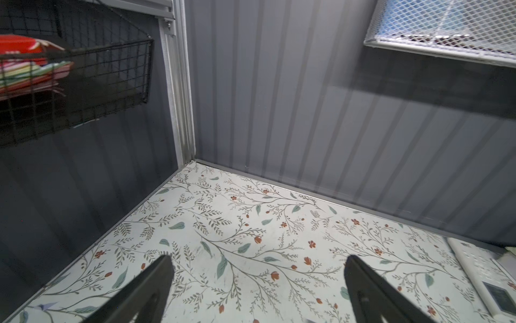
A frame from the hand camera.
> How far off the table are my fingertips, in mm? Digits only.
247
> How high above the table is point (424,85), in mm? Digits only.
298
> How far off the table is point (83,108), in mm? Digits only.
263
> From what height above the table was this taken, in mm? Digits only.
341
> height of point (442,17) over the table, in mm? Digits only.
385
